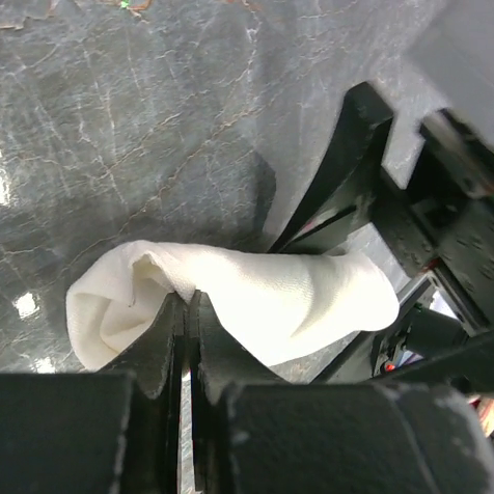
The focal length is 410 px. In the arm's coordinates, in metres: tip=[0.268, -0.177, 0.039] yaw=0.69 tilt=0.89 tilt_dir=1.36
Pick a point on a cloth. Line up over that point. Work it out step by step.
Cloth: at (286, 305)
Where the gripper would land: (131, 273)
Offset right in the image ≈ 0.055 m
Offset up in the image ≈ -0.020 m
Image right, in the arm's axes = (cos(yaw), sin(yaw)) = (cos(0.69), sin(0.69)) = (0.771, 0.637)
Image up, in the arm's axes = (-sin(yaw), cos(yaw)) = (-0.637, 0.771)
Move = offset right × image right + offset up × image up = 0.055 × (0.771, 0.637) + (-0.020) × (-0.637, 0.771) = (0.055, 0.020) m
Target = tip + move = (0.268, -0.177) + (0.055, 0.020) = (0.323, -0.157) m
Distance to move = √(0.055² + 0.020²) = 0.059 m
Lined up to begin with (within 0.02 m)? 0.059 ≥ 0.02, so no
